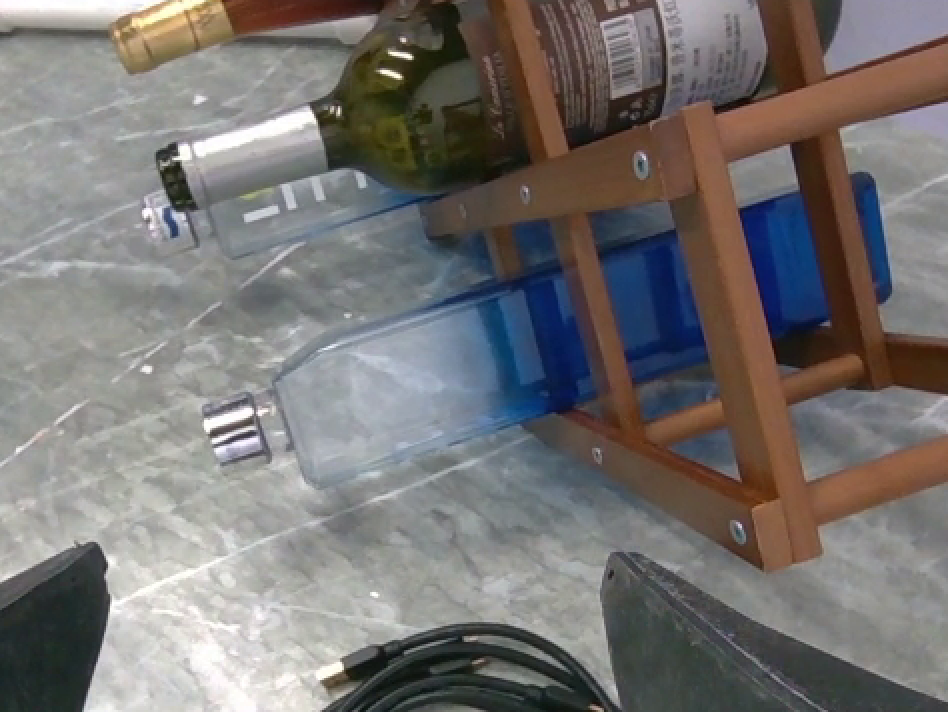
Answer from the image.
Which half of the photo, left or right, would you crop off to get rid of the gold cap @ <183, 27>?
Left.

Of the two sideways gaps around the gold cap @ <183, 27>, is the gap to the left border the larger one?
No.

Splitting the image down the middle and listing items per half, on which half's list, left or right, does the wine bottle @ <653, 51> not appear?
Left.

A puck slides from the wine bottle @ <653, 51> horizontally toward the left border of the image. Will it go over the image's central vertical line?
Yes.

